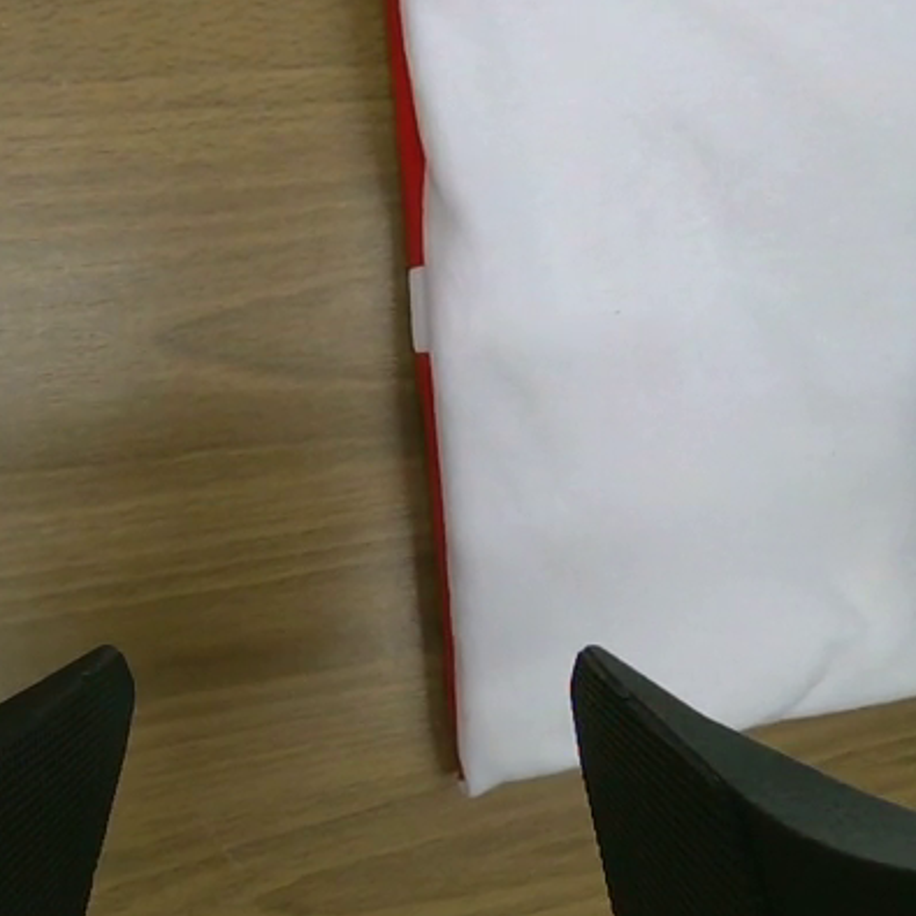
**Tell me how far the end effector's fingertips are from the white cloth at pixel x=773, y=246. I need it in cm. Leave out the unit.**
15.6

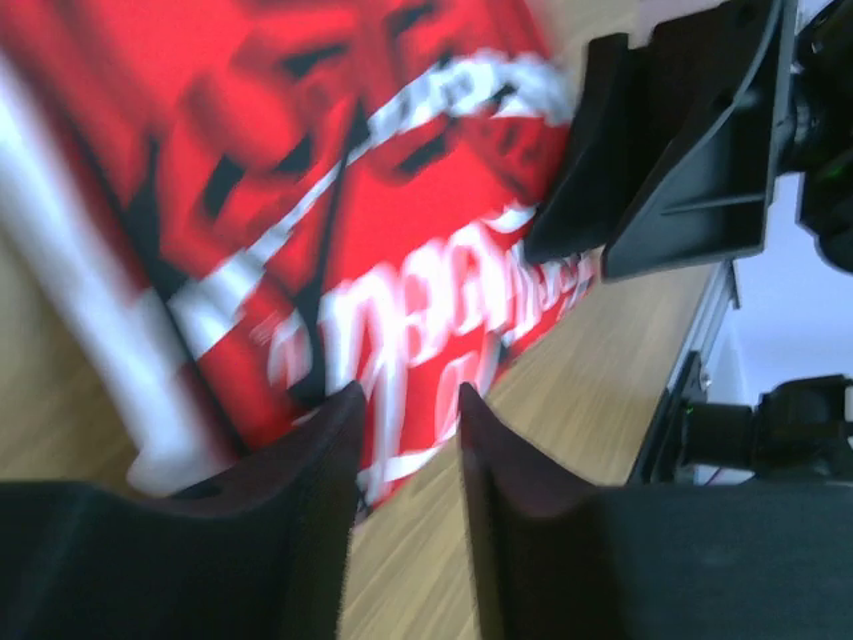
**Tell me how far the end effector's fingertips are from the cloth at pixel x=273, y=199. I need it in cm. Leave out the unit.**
6.7

